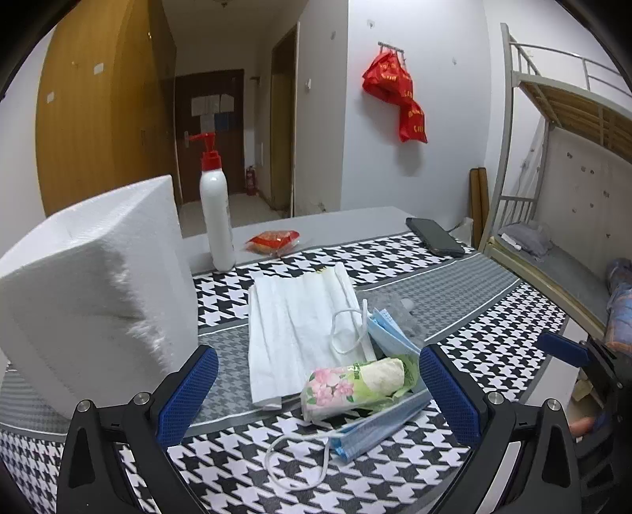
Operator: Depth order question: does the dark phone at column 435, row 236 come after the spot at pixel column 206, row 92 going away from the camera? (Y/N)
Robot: N
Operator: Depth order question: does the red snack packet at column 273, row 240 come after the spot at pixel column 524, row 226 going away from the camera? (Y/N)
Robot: N
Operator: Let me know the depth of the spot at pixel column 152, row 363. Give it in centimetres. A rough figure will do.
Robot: 12
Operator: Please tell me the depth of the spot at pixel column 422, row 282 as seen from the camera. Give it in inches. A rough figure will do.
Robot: 13
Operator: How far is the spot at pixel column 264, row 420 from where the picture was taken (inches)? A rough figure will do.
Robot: 7
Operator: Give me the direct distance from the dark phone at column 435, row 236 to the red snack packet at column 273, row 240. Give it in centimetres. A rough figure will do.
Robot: 31
